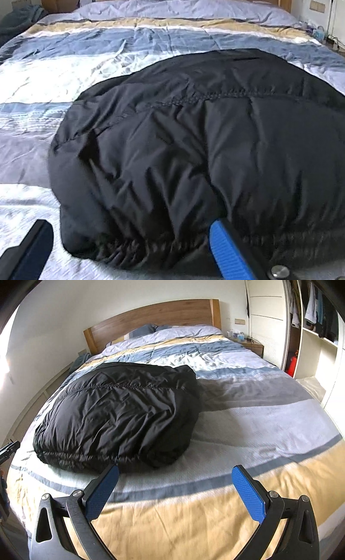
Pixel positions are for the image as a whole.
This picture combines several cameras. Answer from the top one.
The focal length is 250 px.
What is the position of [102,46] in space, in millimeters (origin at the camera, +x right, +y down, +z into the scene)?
(-238, -336, 820)

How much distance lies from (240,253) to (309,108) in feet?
0.791

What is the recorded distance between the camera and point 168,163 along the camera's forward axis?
0.222 metres

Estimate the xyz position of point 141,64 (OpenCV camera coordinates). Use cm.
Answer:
(-8.3, -21.9, 69.4)

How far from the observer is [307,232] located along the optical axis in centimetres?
20.6

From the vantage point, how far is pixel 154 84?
0.316m

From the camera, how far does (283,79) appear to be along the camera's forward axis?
0.304 m

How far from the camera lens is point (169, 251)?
20.6 centimetres

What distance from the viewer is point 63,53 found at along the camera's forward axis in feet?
2.560

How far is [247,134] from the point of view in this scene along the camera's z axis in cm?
24.0

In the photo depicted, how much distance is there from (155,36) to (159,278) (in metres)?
0.883

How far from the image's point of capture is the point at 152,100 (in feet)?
0.980

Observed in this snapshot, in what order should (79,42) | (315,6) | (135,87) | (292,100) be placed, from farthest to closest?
1. (315,6)
2. (79,42)
3. (135,87)
4. (292,100)

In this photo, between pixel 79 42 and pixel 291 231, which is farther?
pixel 79 42

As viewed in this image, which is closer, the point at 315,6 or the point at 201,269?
the point at 201,269

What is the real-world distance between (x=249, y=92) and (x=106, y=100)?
186mm

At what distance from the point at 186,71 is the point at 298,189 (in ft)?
0.678
